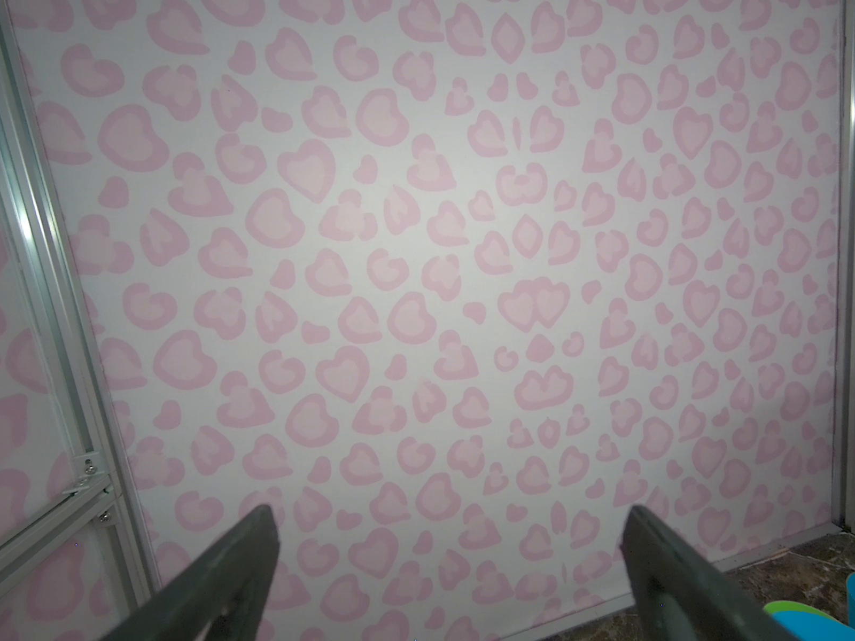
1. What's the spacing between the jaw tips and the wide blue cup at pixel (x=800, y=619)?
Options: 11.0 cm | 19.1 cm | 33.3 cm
33.3 cm
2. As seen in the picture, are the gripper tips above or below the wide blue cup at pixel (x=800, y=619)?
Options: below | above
above
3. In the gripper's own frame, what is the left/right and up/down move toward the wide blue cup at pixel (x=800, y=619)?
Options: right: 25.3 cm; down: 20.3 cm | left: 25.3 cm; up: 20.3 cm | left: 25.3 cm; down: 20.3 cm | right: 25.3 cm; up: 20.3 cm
right: 25.3 cm; down: 20.3 cm
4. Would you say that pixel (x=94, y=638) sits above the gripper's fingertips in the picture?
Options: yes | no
no
